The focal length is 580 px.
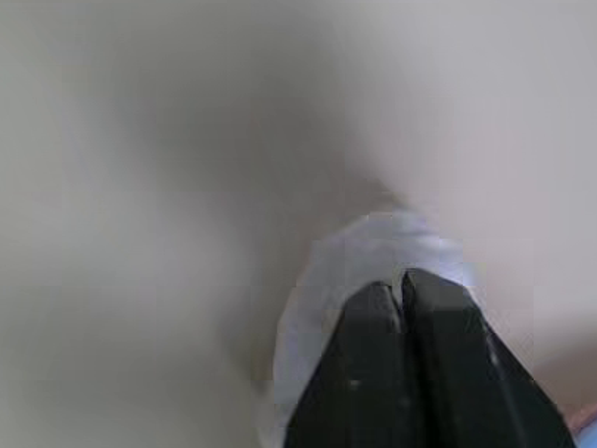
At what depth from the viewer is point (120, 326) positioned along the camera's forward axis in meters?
0.114

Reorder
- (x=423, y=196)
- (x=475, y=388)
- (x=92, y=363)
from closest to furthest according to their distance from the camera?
(x=475, y=388), (x=92, y=363), (x=423, y=196)

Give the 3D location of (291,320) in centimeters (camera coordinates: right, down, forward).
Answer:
(-0.1, 2.1, 12.4)

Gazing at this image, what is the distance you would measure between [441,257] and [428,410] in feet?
0.204

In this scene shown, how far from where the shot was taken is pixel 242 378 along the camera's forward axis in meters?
0.119

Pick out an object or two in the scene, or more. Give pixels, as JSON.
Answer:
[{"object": "crumpled white wad", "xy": [345, 277]}]

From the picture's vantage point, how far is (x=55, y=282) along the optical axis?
11.1cm

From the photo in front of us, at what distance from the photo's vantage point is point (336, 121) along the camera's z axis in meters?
0.144

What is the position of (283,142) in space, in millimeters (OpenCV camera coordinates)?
(-3, -19, 137)

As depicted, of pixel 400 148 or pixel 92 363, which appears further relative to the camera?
pixel 400 148

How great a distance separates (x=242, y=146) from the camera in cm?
13.3

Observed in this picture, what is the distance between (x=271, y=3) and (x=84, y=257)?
2.92 inches

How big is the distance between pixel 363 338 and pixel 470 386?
0.049 feet

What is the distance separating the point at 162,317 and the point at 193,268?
0.039ft

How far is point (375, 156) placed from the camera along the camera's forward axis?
146mm

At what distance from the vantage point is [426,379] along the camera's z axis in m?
0.065

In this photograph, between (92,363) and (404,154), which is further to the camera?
(404,154)

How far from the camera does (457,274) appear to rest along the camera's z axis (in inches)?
4.80
